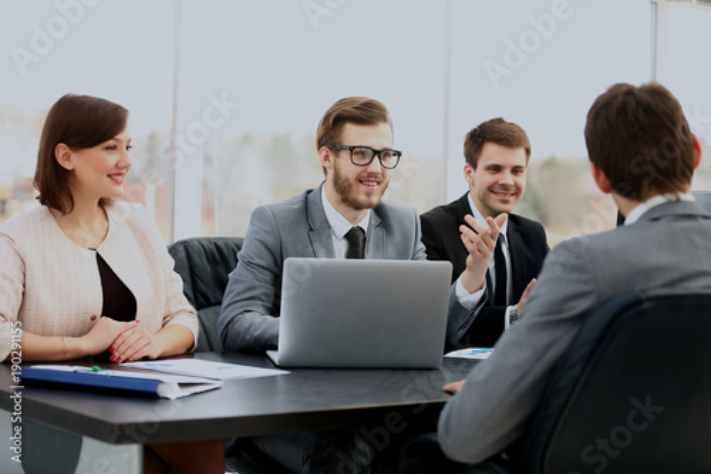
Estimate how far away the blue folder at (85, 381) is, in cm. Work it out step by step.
Endpoints: (21, 370), (168, 387)
True size ~ 29.1 cm
Size in the image = sqrt((168 - 21)**2 + (387 - 370)**2) = 148 px
Focal length ~ 830 px
Depth = focal length * true size / size in the image = 830 * 29.1 / 148 = 163.2 cm
